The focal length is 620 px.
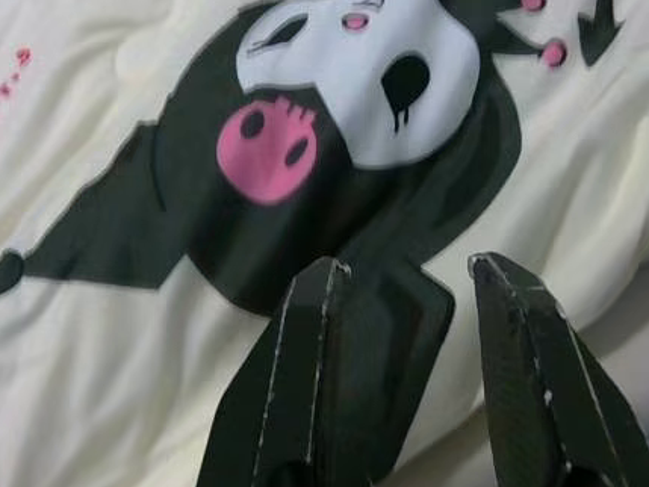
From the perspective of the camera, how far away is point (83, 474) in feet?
0.711

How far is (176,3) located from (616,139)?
0.221 m

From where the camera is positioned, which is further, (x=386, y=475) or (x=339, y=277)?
(x=386, y=475)

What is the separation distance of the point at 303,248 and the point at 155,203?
0.183ft

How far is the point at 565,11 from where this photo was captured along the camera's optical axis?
0.219 metres

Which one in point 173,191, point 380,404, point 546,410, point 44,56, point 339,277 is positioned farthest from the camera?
point 44,56

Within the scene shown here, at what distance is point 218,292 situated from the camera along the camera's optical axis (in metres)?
0.217

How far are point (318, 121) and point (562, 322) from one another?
154 millimetres

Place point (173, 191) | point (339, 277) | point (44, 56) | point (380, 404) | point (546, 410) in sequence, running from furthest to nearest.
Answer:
point (44, 56) → point (173, 191) → point (380, 404) → point (339, 277) → point (546, 410)

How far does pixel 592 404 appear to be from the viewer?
7.1 cm

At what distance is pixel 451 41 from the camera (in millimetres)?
223

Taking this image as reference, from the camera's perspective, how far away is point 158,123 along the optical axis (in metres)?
0.237

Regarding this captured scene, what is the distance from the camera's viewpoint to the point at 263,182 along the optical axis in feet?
0.718

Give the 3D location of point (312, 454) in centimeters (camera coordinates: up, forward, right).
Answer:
(-2.3, 6.8, -0.1)

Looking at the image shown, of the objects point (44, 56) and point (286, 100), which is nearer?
point (286, 100)

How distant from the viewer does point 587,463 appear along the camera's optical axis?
6.5 centimetres

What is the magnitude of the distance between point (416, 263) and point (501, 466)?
11.8cm

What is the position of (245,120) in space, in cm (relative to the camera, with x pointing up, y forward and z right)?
(4.5, 22.7, -2.8)

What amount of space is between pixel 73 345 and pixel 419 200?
130mm

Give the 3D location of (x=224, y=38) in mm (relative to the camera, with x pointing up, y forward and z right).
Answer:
(83, 248, -40)

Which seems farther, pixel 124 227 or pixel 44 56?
pixel 44 56

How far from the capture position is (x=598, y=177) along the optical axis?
19.5 centimetres

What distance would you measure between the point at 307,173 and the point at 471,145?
5.9 centimetres
